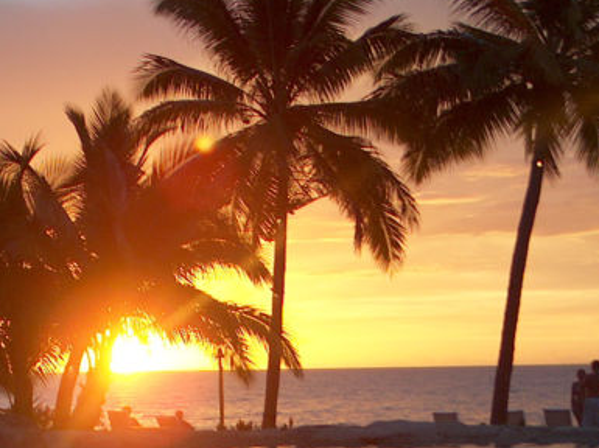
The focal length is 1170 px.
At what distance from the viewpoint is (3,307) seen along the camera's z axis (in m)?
27.1

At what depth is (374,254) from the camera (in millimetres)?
29543

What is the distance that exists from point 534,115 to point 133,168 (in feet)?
30.9

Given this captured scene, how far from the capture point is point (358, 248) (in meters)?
29.6

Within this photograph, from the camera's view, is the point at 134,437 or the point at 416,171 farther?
the point at 416,171

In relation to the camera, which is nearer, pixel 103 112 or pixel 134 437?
pixel 134 437

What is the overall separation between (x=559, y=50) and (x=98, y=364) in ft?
44.0

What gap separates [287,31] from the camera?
95.8 feet

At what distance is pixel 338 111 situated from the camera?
2930cm

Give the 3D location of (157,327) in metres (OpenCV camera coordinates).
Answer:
(-3.27, 2.39, 26.93)

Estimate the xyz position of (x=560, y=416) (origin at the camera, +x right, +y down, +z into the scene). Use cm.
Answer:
(611, 453, 2811)

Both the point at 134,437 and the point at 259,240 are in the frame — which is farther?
the point at 259,240

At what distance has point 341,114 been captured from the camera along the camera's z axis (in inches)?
1153

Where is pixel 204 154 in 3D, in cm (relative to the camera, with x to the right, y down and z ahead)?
(-229, -167, 2834)

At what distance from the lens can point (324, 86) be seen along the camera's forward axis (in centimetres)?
2973

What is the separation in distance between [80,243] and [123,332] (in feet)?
7.97

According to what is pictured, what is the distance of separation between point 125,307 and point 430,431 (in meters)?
7.42

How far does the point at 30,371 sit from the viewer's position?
29.1m

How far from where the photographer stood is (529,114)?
91.1 ft

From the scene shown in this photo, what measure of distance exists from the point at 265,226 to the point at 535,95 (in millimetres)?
7167

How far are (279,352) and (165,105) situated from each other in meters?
6.69
